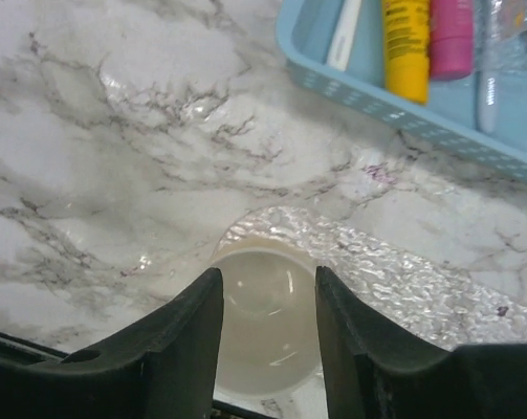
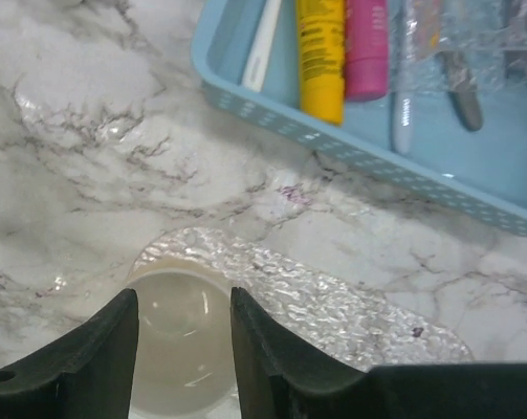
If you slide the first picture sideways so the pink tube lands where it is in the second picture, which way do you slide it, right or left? left
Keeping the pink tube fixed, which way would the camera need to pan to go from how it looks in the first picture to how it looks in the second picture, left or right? right
